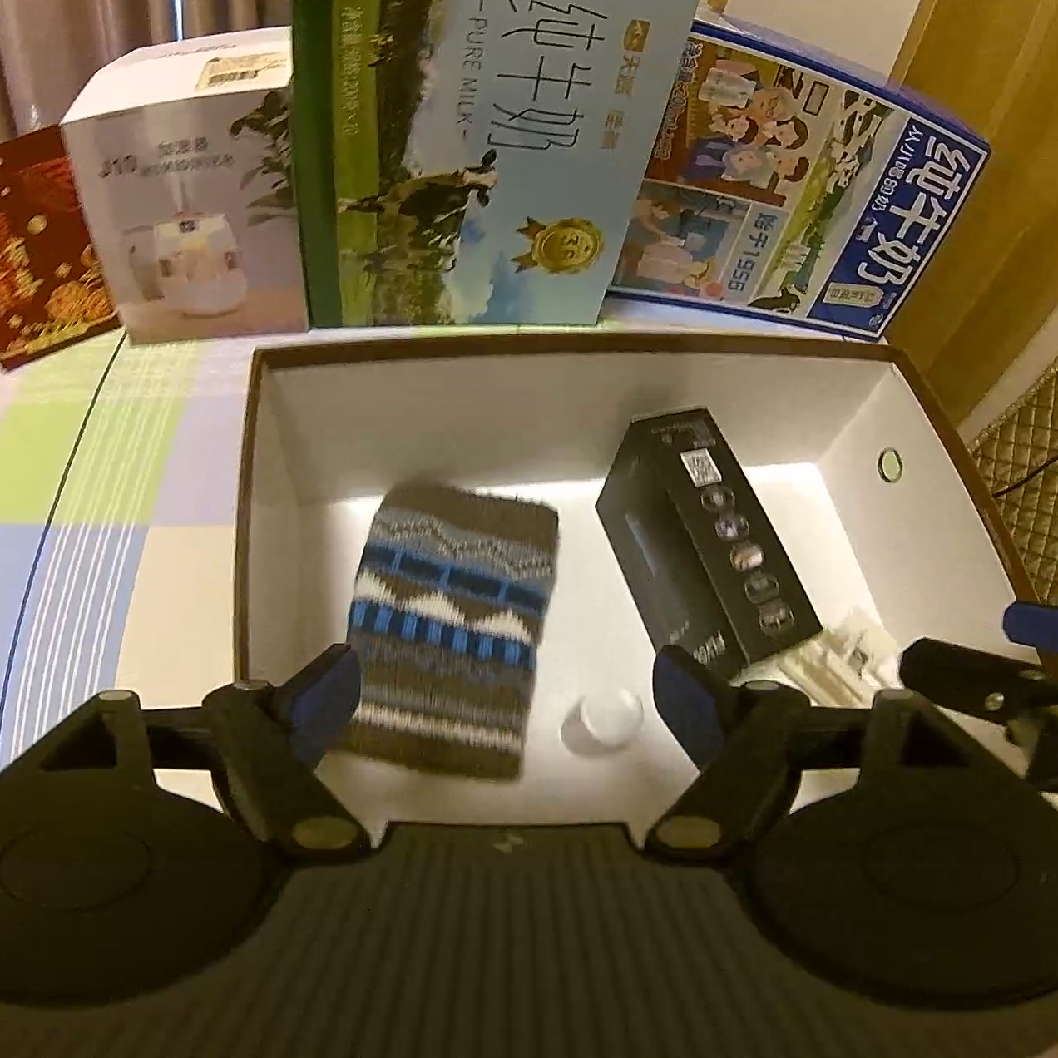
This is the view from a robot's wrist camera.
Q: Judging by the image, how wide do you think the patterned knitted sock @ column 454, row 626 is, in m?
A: About 0.089 m, judging by the image.
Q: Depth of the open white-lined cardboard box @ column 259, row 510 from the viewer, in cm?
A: The depth is 21.4 cm.
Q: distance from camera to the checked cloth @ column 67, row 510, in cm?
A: Somewhere near 29.7 cm.
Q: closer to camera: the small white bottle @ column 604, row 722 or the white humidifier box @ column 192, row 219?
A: Looks like the small white bottle.
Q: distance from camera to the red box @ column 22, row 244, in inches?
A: It's about 10.8 in away.
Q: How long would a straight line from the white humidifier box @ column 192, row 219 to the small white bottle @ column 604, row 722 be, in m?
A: Close to 0.339 m.
